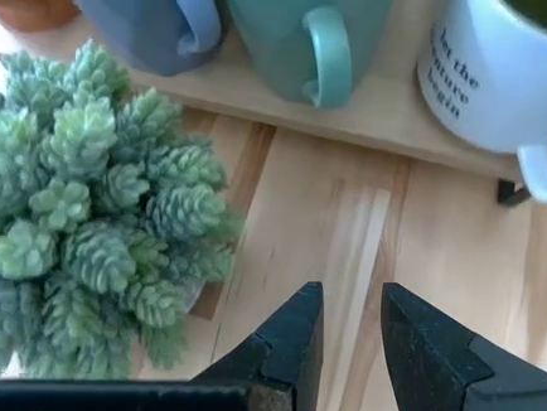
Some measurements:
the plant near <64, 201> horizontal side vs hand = left
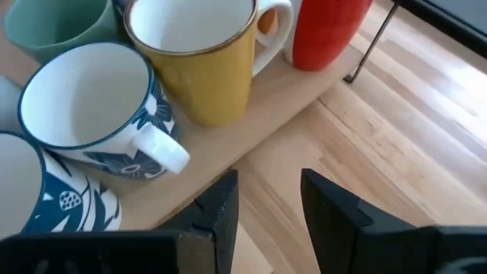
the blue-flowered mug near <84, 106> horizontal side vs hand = left
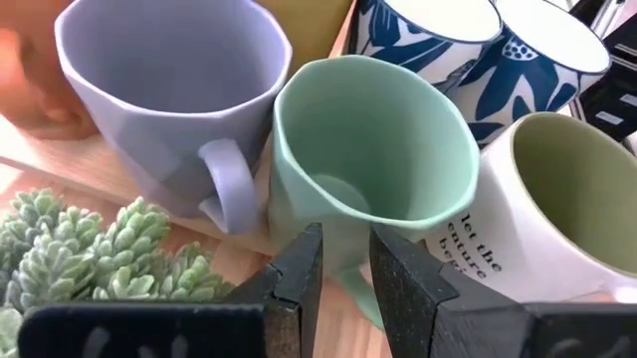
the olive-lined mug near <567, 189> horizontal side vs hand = right
